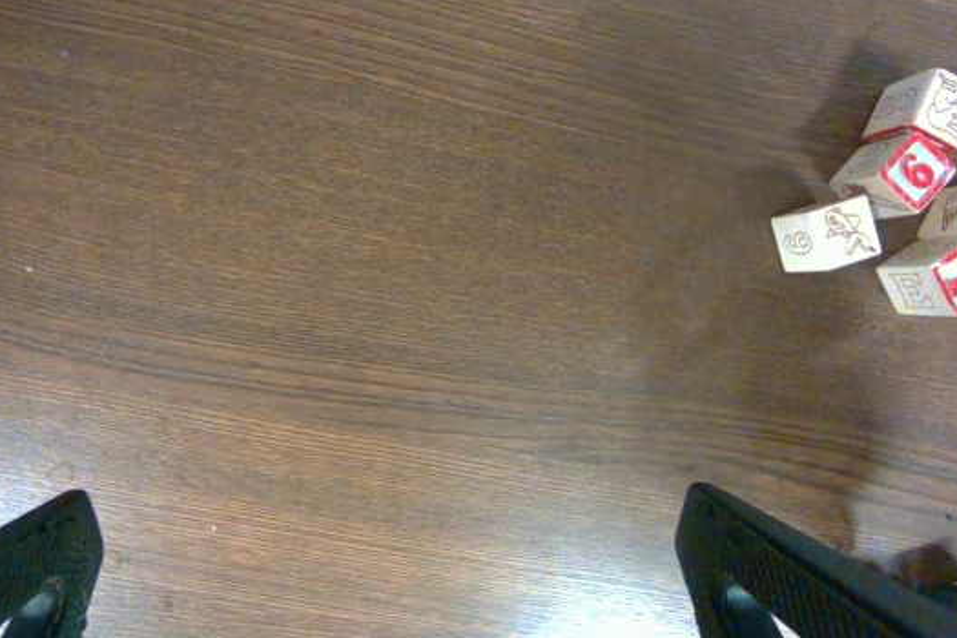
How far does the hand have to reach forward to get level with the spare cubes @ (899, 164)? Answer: 8.7 inches in the pointing direction.
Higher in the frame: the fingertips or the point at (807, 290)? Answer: In the frame, the point at (807, 290) appears higher than the fingertips.
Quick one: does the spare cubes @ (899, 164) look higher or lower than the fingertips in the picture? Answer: The spare cubes @ (899, 164) is higher in the picture.
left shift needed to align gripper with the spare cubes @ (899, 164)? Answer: No.
